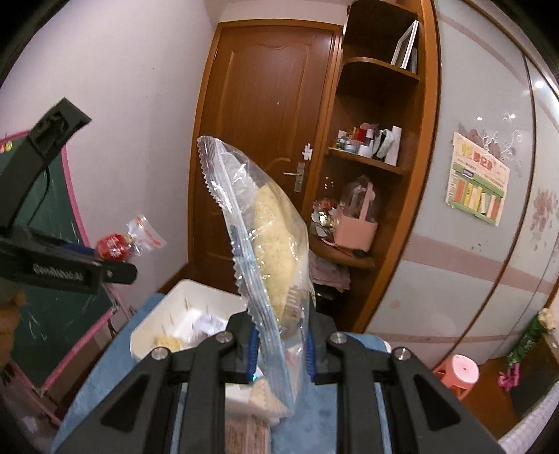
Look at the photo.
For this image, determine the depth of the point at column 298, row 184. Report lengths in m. 1.350 meters.
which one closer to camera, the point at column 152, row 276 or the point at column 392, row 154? The point at column 392, row 154.
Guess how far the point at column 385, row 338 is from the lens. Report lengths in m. 0.931 meters.
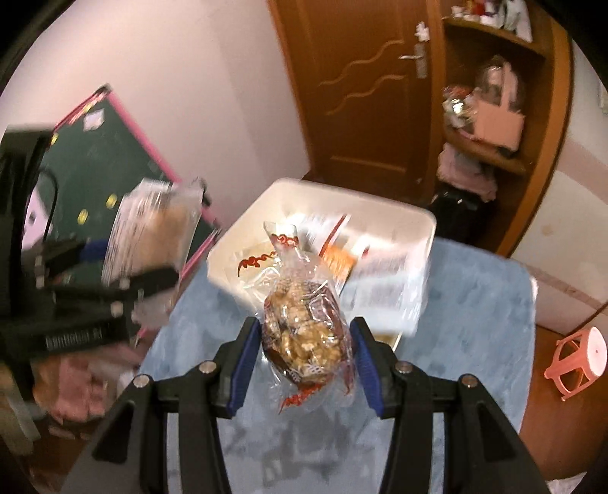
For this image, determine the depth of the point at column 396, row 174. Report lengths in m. 1.356 meters.
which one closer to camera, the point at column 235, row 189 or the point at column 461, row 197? The point at column 461, row 197.
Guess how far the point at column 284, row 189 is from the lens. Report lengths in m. 0.460 meters.
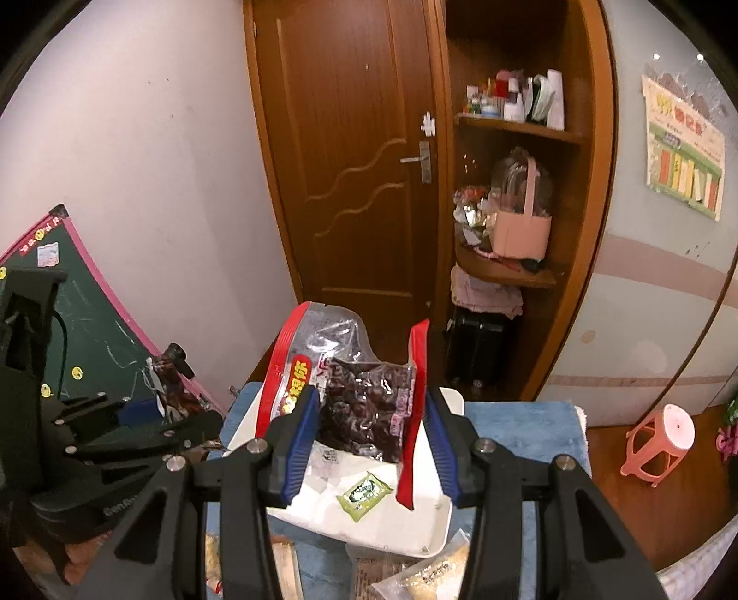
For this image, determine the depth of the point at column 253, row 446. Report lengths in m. 0.073 meters.
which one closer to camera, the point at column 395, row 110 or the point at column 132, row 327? The point at column 132, row 327.
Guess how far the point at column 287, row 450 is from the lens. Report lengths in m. 0.073 meters.
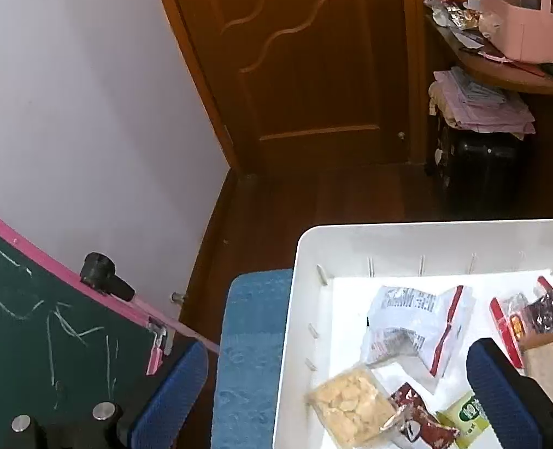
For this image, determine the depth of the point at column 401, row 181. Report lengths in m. 1.381 meters.
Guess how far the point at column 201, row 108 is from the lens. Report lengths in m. 1.369 meters.
